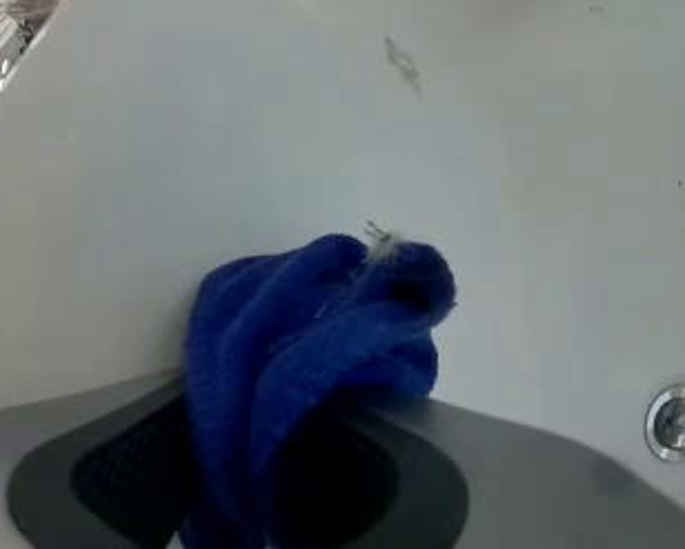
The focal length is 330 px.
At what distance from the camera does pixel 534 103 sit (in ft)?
1.36

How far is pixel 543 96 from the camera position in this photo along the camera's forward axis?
0.41 meters

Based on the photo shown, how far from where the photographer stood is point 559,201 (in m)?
0.38

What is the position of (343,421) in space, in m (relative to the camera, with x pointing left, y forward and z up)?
(-0.001, 0.080, -0.035)

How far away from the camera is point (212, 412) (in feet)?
0.26

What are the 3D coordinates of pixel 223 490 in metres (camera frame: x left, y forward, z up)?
(0.028, 0.081, -0.059)

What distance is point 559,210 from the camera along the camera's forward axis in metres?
0.38

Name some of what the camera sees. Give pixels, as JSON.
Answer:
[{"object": "blue cloth", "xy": [310, 354]}, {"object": "drain", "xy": [677, 418]}]

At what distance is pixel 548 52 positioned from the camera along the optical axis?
0.42m

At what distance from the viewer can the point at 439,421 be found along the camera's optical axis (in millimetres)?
79

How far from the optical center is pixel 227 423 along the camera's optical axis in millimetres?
81
